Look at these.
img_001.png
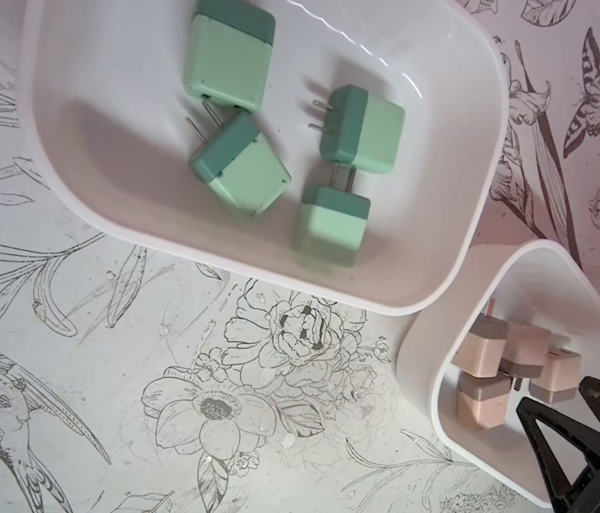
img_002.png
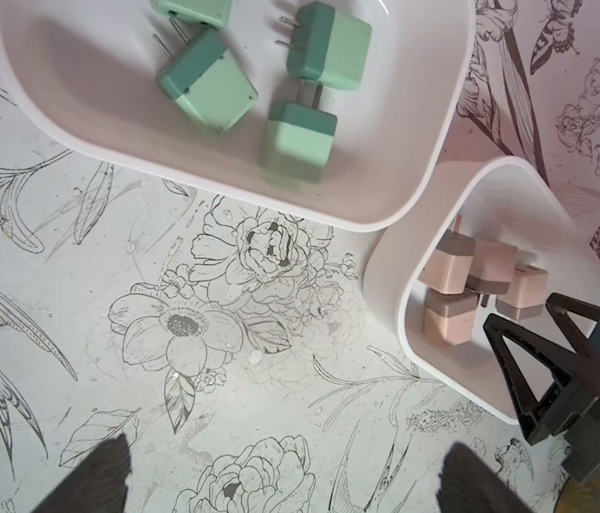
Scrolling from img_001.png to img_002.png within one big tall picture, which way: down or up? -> down
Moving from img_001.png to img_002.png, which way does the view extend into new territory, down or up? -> down
